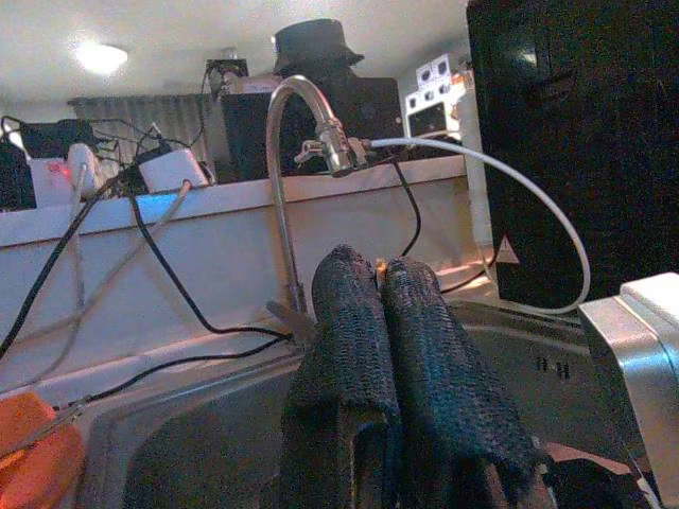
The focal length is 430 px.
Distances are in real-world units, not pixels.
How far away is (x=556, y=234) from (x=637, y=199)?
0.322ft

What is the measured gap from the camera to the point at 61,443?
0.360 m

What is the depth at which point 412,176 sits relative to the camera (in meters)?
0.668

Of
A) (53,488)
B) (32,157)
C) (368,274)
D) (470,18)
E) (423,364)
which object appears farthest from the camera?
(470,18)

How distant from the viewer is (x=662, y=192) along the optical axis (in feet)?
1.377

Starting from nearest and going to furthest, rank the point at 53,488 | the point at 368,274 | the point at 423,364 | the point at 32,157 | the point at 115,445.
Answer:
the point at 423,364 → the point at 368,274 → the point at 53,488 → the point at 115,445 → the point at 32,157

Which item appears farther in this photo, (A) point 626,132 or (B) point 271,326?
(B) point 271,326

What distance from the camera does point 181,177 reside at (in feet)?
1.615

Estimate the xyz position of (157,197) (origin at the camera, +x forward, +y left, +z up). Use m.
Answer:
(0.488, 0.214, 0.067)

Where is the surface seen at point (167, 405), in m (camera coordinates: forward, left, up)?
(0.453, 0.188, -0.160)

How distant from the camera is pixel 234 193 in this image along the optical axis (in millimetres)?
540

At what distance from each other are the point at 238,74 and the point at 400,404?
76.8 cm

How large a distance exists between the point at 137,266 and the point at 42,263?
0.091 meters

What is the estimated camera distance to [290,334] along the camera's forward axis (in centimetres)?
57.2

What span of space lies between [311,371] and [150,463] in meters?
0.399

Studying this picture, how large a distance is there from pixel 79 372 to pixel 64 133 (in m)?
0.278

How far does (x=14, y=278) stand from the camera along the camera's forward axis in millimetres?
435

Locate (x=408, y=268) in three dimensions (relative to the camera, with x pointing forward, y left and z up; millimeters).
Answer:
(92, -14, -3)

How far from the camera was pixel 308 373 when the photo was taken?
0.215 ft

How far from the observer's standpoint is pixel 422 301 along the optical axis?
78 mm

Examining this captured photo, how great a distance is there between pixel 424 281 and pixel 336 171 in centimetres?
31.1

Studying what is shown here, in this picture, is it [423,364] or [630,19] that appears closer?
[423,364]

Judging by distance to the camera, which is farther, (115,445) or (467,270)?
(467,270)
